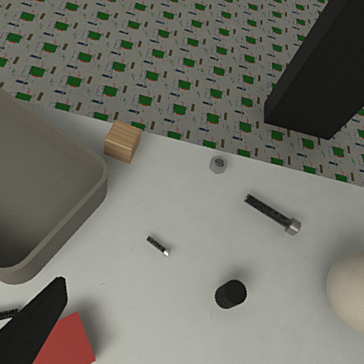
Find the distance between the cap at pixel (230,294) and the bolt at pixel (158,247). 7.0cm
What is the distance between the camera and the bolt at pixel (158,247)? 28.3cm
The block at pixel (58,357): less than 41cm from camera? yes
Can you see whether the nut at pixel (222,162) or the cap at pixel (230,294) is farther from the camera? the nut
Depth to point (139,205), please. 30.2cm
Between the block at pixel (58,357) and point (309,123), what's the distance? 158.8cm
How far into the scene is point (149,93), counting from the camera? 157.1cm
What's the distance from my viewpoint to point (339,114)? 151.1cm
